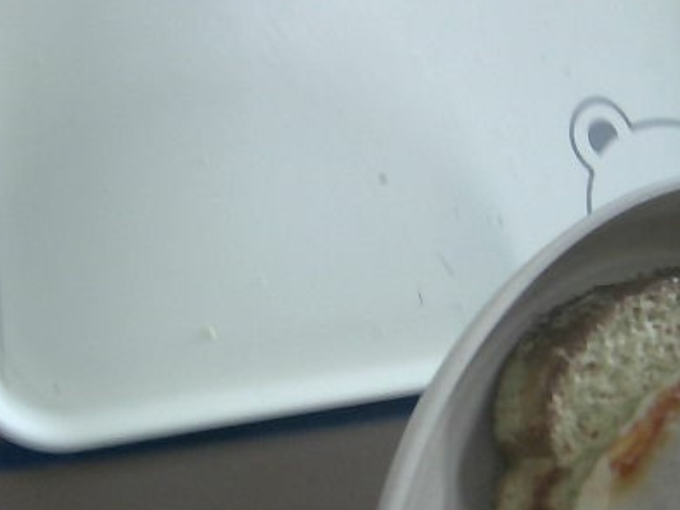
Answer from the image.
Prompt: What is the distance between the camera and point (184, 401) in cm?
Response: 28.1

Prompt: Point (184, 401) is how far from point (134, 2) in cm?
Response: 14.8

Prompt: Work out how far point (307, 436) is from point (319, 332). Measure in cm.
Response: 3.8

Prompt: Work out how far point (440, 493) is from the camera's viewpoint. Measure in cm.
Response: 17.8

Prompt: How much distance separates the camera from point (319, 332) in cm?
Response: 30.3

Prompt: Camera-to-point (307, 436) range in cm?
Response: 29.8

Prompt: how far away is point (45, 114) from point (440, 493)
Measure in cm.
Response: 18.9

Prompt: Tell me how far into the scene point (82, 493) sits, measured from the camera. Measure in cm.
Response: 26.8

